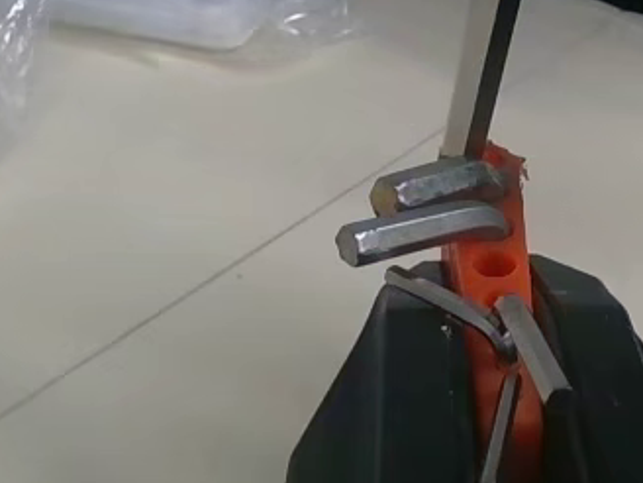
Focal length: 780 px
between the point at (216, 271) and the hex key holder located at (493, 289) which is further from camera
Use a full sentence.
Of the point at (216, 271) and the hex key holder located at (493, 289), the more distant from the viewpoint is the point at (216, 271).
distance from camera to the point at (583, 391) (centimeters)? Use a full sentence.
Relative to the camera, the point at (583, 391) sits at a depth of 6.6 centimeters.
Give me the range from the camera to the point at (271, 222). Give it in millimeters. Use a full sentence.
From the viewpoint of this photo, the point at (271, 222) is 342 millimeters away.
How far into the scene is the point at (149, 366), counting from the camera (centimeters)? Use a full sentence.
The point at (149, 366) appears at a camera distance of 26.9 centimeters.
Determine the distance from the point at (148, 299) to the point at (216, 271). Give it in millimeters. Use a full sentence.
The straight-line distance between the point at (148, 299) and the point at (216, 271) is 30 millimeters.
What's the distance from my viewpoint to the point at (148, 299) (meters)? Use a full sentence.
The z-distance from the camera to the point at (148, 299) is 0.296 meters.
